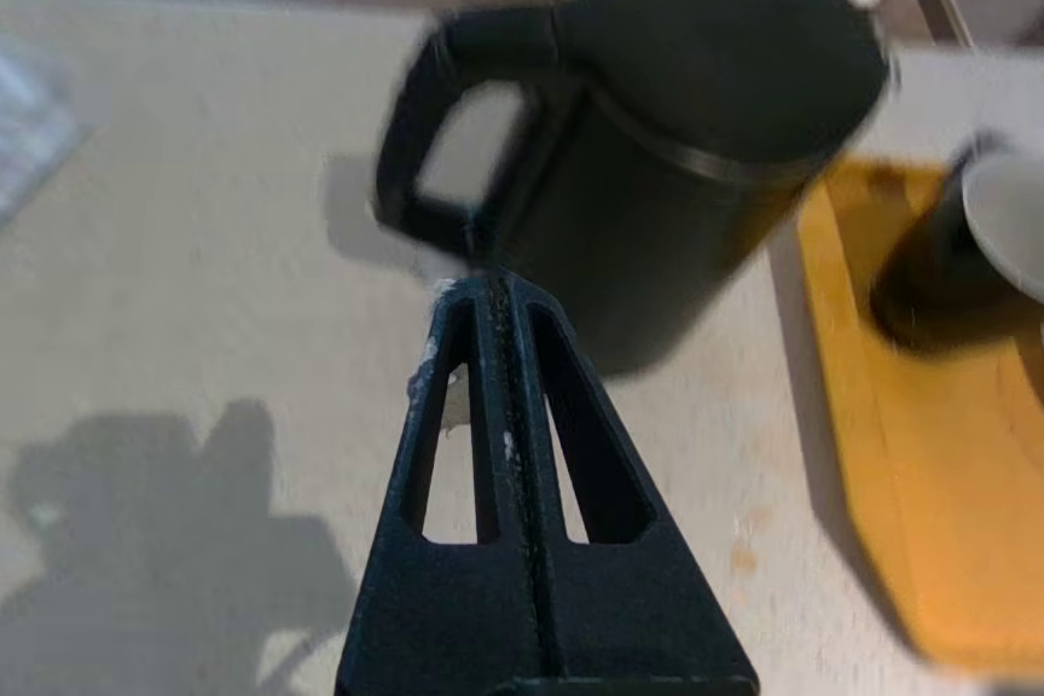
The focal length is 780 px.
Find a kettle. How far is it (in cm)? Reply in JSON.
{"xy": [697, 76], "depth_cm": 26.9}
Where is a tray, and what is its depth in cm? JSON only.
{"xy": [1031, 557], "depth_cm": 40.7}
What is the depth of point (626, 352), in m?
0.395
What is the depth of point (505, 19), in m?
0.272
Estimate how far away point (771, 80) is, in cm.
27.4
